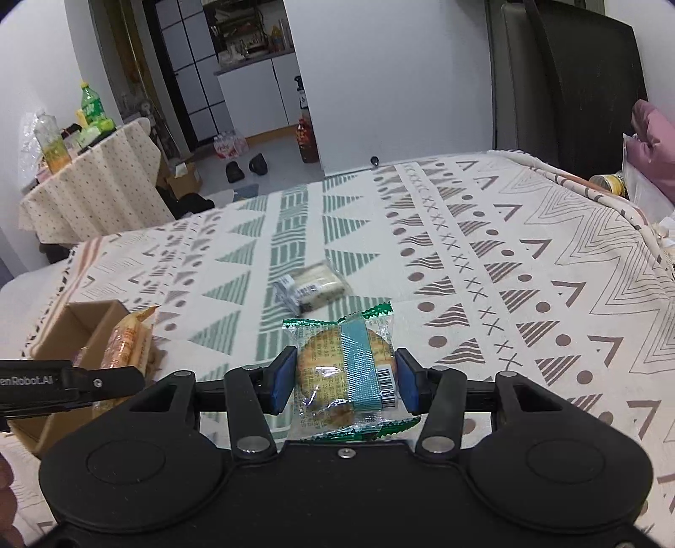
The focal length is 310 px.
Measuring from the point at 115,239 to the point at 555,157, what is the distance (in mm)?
1069

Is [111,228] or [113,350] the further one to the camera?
[111,228]

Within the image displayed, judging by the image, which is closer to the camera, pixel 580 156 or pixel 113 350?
pixel 113 350

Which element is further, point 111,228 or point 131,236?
point 111,228

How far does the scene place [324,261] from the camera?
0.397m

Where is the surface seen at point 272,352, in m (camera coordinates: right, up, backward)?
(-0.079, -0.080, -0.322)

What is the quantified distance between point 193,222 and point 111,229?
1.433 feet

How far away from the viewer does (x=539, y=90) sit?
1.547ft

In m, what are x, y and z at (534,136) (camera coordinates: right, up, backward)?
(0.394, 0.296, -0.526)

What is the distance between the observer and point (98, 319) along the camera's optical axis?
308mm

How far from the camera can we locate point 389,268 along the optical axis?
1.255ft

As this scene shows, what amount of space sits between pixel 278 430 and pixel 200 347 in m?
0.160

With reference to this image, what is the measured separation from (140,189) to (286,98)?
1.919 metres

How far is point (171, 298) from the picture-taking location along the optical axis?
427 mm

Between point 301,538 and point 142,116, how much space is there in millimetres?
3369

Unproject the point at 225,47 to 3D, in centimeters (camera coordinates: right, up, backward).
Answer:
(-114.4, 217.8, -222.9)

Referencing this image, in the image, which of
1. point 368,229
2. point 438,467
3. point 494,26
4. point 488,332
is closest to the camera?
point 438,467

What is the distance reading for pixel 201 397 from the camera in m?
0.084

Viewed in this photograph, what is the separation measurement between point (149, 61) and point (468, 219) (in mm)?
3545

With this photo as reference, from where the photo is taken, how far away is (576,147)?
0.457 meters

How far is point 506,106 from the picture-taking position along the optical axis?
3.893 ft

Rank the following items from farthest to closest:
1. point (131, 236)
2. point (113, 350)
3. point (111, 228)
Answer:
point (111, 228), point (131, 236), point (113, 350)

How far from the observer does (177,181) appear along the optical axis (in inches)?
71.88
